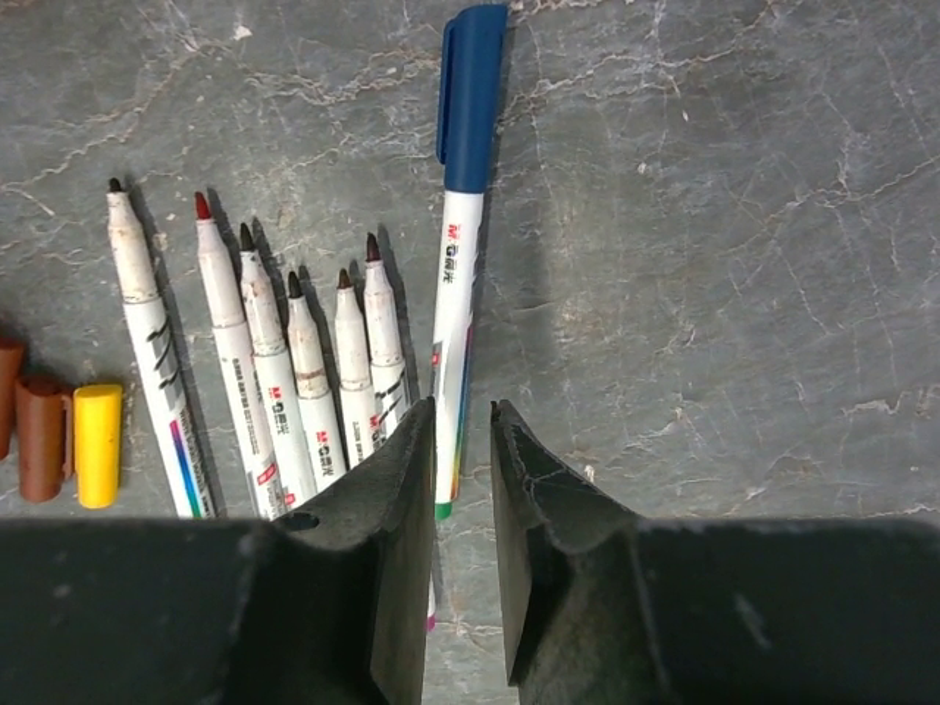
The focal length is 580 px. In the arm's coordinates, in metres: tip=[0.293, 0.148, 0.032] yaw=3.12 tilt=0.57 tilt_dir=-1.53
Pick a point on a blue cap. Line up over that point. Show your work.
Blue cap: at (472, 52)
Where the gripper would land: (465, 395)
Offset right in the image ≈ 0.002 m
Offset up in the image ≈ 0.088 m
Image right, in the arm's axes = (cos(yaw), sin(yaw)) = (cos(3.12), sin(3.12)) = (-1.000, 0.022)
Image up, in the arm's axes = (-sin(yaw), cos(yaw)) = (-0.022, -1.000)
Move = offset right × image right + offset up × image up = 0.002 × (-1.000, 0.022) + 0.088 × (-0.022, -1.000) = (-0.004, -0.088) m
Goal = tip + move = (0.293, 0.148) + (-0.004, -0.088) = (0.289, 0.060) m
Distance to move = √((-0.004)² + (-0.088)²) = 0.088 m
Lined up before moving (within 0.02 m)? 0.088 ≥ 0.02, so no
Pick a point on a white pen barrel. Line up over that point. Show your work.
White pen barrel: at (275, 373)
Where the gripper would land: (465, 395)
Offset right in the image ≈ -0.053 m
Offset up in the image ≈ 0.007 m
Image right, in the arm's axes = (cos(yaw), sin(yaw)) = (cos(3.12), sin(3.12)) = (-1.000, 0.022)
Image up, in the arm's axes = (-sin(yaw), cos(yaw)) = (-0.022, -1.000)
Move = offset right × image right + offset up × image up = -0.053 × (-1.000, 0.022) + 0.007 × (-0.022, -1.000) = (0.053, -0.008) m
Goal = tip + move = (0.293, 0.148) + (0.053, -0.008) = (0.346, 0.140) m
Distance to move = √(0.053² + (-0.008)²) = 0.054 m
Lined up before moving (within 0.02 m)? 0.054 ≥ 0.02, so no
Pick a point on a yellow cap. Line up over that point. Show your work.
Yellow cap: at (96, 403)
Where the gripper would land: (465, 395)
Offset right in the image ≈ -0.107 m
Offset up in the image ≈ -0.002 m
Image right, in the arm's axes = (cos(yaw), sin(yaw)) = (cos(3.12), sin(3.12)) = (-1.000, 0.022)
Image up, in the arm's axes = (-sin(yaw), cos(yaw)) = (-0.022, -1.000)
Move = offset right × image right + offset up × image up = -0.107 × (-1.000, 0.022) + (-0.002) × (-0.022, -1.000) = (0.107, 0.000) m
Goal = tip + move = (0.293, 0.148) + (0.107, 0.000) = (0.400, 0.148) m
Distance to move = √(0.107² + 0.000²) = 0.107 m
Lined up before moving (within 0.02 m)? 0.107 ≥ 0.02, so no
